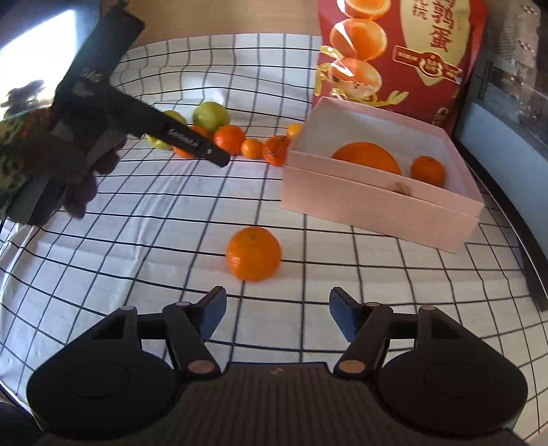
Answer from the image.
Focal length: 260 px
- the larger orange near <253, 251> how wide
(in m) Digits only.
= 0.041
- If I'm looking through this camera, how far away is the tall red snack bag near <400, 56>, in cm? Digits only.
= 27.6
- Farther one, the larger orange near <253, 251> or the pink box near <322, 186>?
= pink box
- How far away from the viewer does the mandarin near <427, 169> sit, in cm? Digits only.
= 27.7
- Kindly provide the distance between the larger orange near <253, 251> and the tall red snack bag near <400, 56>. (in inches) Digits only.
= 13.6
